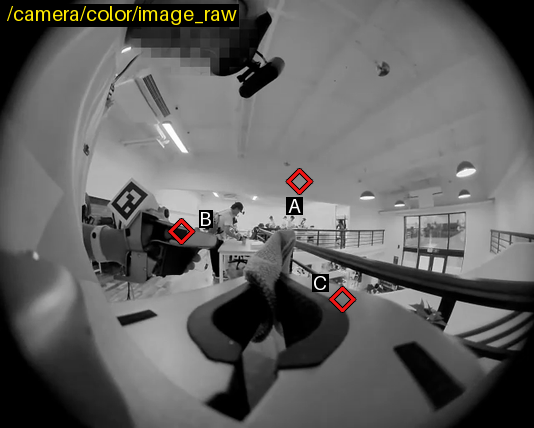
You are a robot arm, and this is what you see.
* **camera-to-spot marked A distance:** 4191 mm
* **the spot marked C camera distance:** 46 mm
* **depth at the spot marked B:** 175 mm
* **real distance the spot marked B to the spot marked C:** 216 mm
